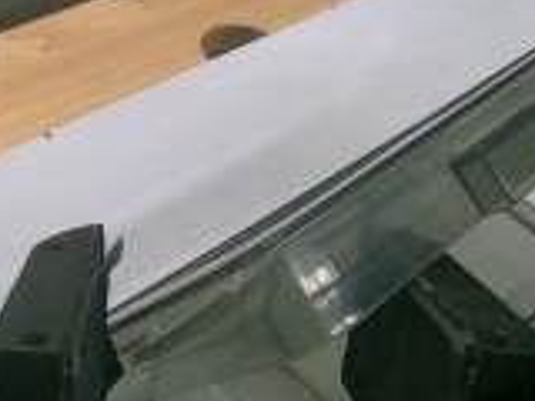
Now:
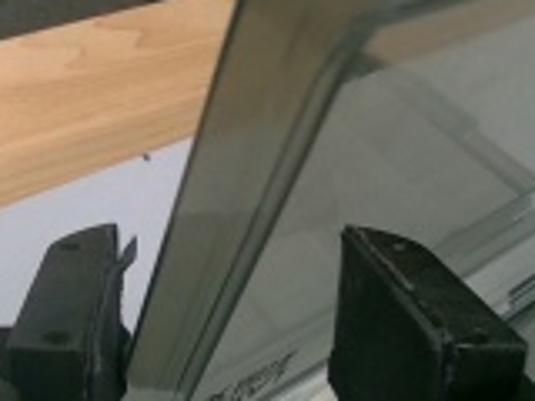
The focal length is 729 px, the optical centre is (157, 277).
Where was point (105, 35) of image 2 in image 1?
[15, 44]
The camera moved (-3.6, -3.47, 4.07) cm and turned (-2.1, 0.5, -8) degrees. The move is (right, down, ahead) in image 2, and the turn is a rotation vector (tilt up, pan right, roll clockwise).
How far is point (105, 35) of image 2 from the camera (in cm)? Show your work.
Same point in image 1: (15, 44)
Lens distortion: small
With the camera's turn undone = (15, 44) rotated by (2.1, -0.5, 8) degrees = (43, -4)
Shift in x = 43 - 105 = -62 px
Pixels from centre = 43 - 157 = -114 px
Depth = (focal length * move right - pixels from centre * move ahead) / shift = (729 * (-3.6) - (-114) * 4.07) / (-62) = (-2624.4 - (-463.98)) / (-62) = -2160.42 / (-62) = 34.8 cm
